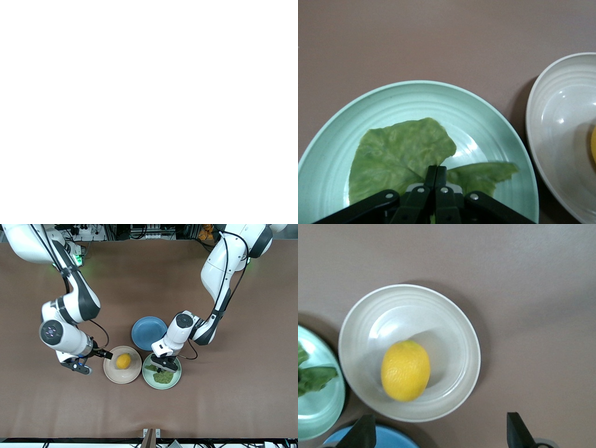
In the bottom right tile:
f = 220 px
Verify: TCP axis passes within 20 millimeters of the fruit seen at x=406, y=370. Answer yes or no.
no
